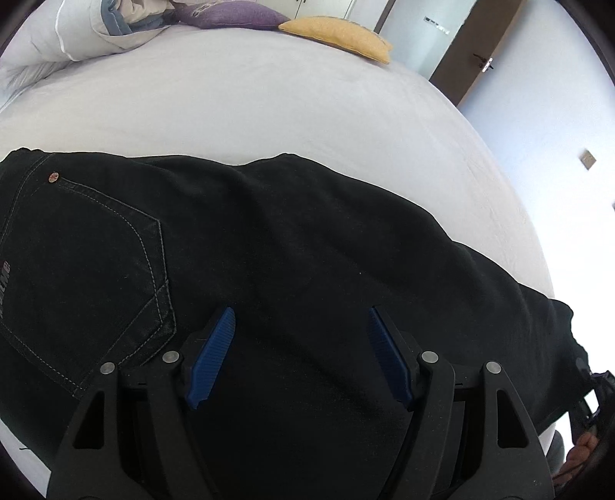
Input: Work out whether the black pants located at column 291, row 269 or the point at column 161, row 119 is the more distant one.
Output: The point at column 161, row 119
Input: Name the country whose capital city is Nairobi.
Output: Kenya
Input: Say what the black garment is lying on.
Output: A white bed
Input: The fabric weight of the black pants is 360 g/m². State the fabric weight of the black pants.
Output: 360 g/m²
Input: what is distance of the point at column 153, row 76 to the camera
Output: 0.23 m
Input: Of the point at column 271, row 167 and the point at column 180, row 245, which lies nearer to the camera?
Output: The point at column 180, row 245
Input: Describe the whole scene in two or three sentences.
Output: A pair of black pants is spread across a bed with a white cover, with a gripper's two blue-tipped fingers in front of it. Purple and yellow pillows and some bunched-up bedding lie at the far side of the bed. A brown door and a pale wall are in the background, and part of a hand shows at the lower right.
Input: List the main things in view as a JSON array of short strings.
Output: ["black pants", "bed", "purple pillow", "yellow pillow", "bunched-up bedding", "door", "gripper fingers"]
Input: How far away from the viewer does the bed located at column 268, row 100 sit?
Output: 0.24 m
